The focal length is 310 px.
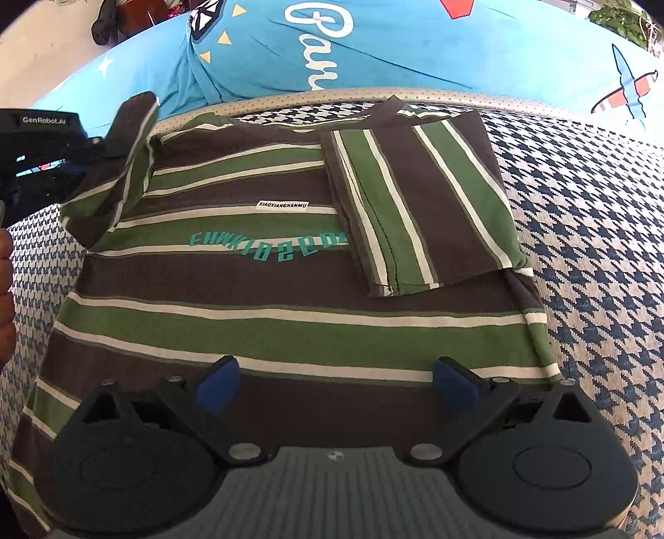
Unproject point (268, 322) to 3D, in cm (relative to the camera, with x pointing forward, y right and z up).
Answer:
(17.6, -3.8, -2.0)

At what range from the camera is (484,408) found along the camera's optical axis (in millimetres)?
69

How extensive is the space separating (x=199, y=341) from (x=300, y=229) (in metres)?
0.100

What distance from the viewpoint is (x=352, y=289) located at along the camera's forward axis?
0.597 feet

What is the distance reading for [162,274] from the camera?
208 mm

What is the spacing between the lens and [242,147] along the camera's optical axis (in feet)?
0.884

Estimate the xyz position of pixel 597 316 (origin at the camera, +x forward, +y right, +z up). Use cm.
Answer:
(15.0, 17.6, -1.9)

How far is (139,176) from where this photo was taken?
0.251 m

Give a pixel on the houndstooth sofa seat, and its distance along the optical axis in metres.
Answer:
(589,232), 0.186 metres

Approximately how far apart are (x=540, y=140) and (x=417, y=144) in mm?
159

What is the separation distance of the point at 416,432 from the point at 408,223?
0.425 ft

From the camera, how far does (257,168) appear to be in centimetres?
24.9

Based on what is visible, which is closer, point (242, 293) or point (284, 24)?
point (242, 293)

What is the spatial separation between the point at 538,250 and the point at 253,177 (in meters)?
0.232

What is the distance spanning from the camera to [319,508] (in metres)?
0.041

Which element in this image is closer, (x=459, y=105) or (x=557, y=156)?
(x=557, y=156)

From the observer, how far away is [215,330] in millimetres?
177

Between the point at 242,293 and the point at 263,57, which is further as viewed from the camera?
the point at 263,57
